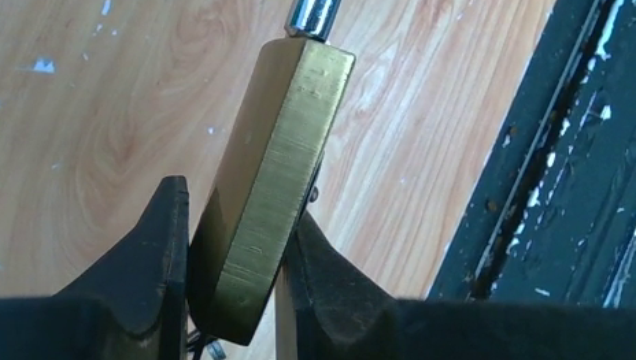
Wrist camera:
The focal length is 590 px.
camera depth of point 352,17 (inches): 11.9
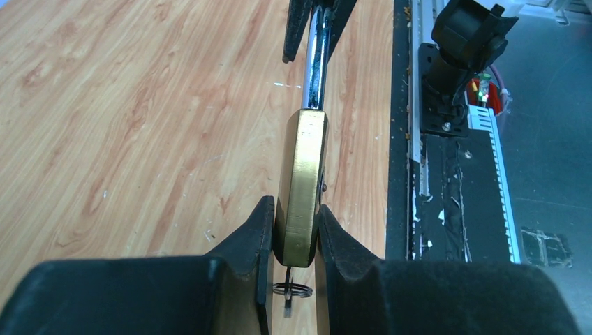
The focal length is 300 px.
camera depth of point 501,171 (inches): 16.4
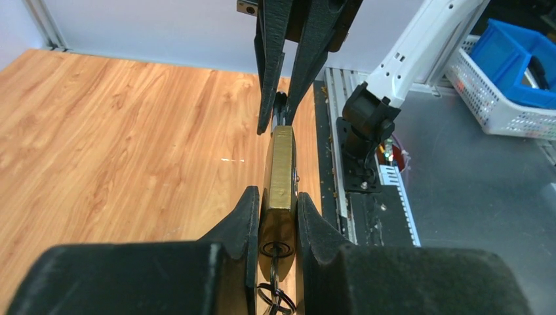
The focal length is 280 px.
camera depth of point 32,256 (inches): 15.1
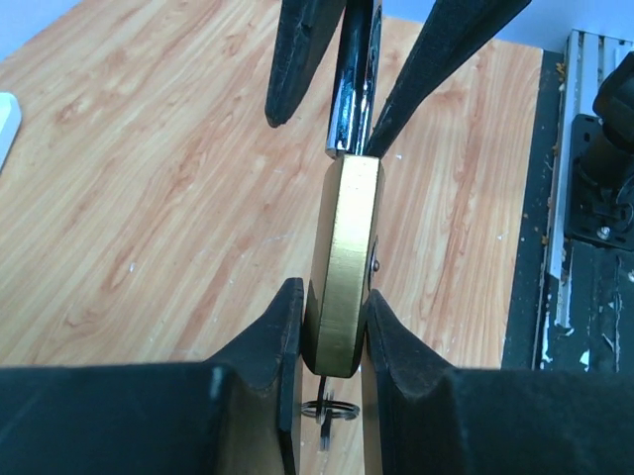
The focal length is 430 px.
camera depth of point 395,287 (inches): 15.8
